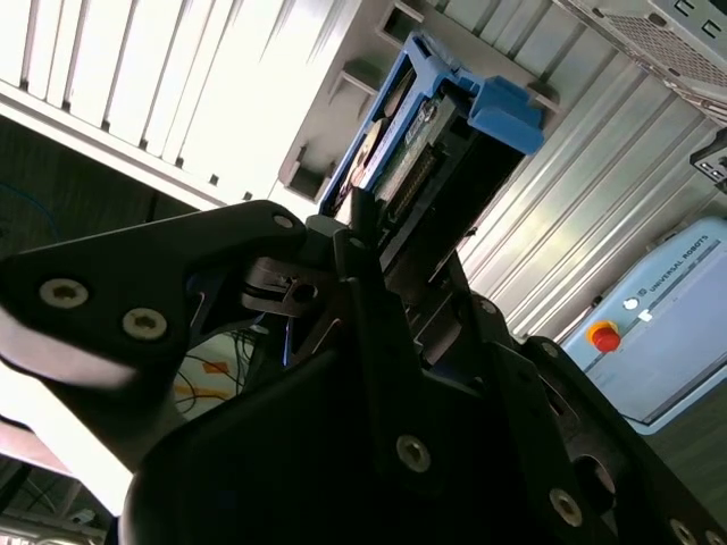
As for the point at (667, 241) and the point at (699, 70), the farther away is the point at (667, 241).
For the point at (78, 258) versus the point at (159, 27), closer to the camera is the point at (78, 258).
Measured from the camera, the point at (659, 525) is 8.2 centimeters away.
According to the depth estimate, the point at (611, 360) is 56.4 centimeters from the camera.
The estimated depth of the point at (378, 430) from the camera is 6.9 centimeters.
